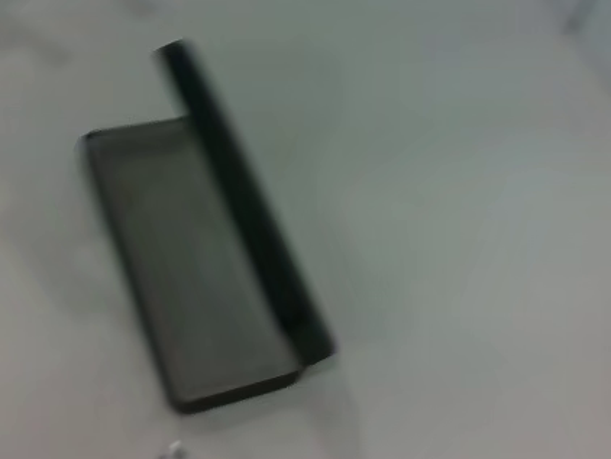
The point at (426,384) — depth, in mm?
~450 millimeters.

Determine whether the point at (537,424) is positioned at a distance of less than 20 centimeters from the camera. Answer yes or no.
No.

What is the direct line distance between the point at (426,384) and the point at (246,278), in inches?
~4.2 inches.

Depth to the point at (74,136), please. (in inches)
~19.0 inches.

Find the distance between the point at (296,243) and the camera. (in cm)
~48.0 centimeters.

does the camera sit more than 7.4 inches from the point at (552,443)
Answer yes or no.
Yes.

